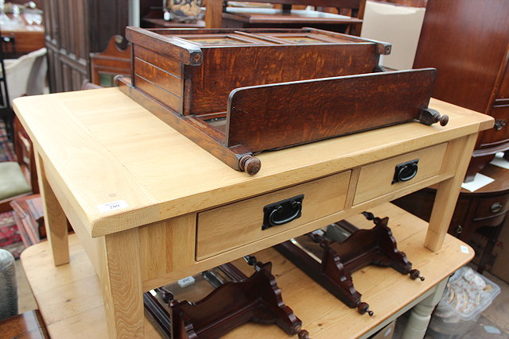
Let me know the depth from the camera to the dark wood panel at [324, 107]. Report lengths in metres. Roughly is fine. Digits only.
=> 1.7
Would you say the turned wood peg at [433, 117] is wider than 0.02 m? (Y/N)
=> Y
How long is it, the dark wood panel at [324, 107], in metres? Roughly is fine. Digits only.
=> 0.5
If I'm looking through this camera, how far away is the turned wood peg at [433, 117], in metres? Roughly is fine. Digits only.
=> 1.9
